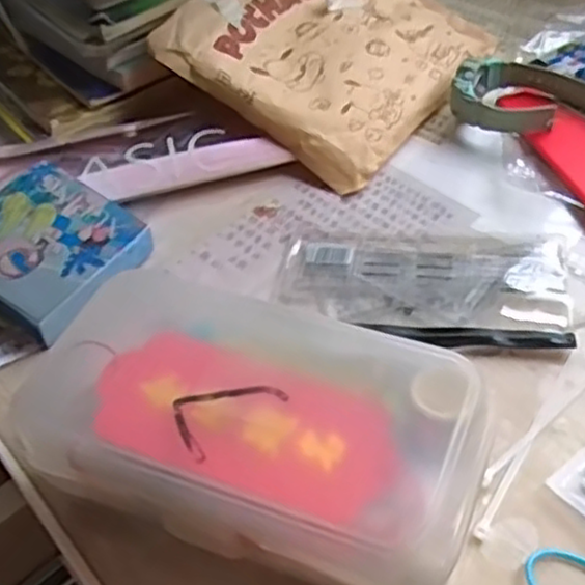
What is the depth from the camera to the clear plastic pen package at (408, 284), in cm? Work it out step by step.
Edges: (275, 290), (568, 290)
Physical size parallel to the image plane ≈ 17.2 cm
Size in the image = 568 - 275 = 293 px
Focal length ≈ 760 px
Depth = focal length · physical size / size in the image = 760 · 17.2 / 293 = 44.6 cm
